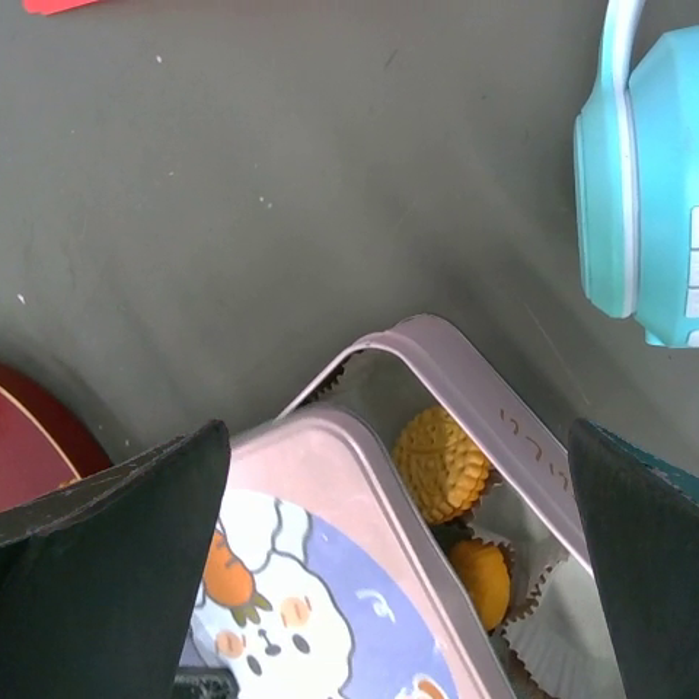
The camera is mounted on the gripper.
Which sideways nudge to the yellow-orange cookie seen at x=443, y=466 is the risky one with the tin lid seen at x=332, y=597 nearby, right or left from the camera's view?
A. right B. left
B. left

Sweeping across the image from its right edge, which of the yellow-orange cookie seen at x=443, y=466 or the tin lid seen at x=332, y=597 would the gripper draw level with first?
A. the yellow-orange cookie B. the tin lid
A. the yellow-orange cookie

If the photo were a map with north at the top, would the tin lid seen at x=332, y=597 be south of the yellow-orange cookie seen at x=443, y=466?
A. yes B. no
A. yes

